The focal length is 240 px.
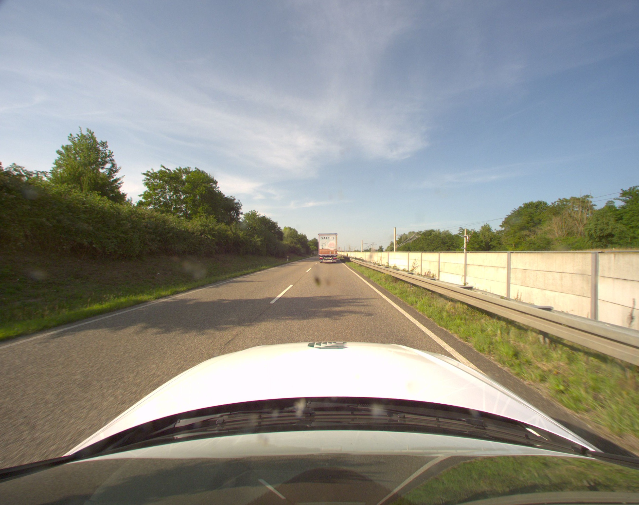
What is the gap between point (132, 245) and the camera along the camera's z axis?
13.0 metres

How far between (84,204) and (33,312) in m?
10.1

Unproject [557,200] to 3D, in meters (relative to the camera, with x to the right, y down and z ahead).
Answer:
(64.78, -13.76, 66.34)

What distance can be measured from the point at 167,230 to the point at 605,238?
233 feet

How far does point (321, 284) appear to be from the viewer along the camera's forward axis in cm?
1176

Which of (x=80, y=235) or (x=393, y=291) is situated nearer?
(x=393, y=291)

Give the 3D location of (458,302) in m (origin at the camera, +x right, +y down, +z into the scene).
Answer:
(3.38, 1.29, 6.02)

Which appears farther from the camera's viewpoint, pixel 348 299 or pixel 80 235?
pixel 80 235

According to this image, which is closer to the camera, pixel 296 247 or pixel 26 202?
pixel 26 202

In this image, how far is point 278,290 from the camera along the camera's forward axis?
9.99 meters

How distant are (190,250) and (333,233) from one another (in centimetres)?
1729

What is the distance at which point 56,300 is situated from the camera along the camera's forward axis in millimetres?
7596

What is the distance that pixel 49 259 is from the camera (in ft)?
32.2

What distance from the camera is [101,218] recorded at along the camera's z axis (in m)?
12.9

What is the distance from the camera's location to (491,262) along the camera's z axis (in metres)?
17.6

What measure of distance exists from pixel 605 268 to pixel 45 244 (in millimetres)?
23970

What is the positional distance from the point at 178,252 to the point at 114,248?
6.73 m

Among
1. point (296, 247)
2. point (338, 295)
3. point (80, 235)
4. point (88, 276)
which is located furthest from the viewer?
point (296, 247)

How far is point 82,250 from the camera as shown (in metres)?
11.6

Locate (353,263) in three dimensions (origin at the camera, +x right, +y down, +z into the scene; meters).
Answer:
(3.49, 1.45, 28.13)

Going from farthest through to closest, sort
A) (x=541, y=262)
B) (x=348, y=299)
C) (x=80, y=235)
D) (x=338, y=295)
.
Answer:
(x=541, y=262), (x=80, y=235), (x=338, y=295), (x=348, y=299)

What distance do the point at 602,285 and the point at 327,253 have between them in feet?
81.1

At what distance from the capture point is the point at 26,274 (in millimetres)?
8183
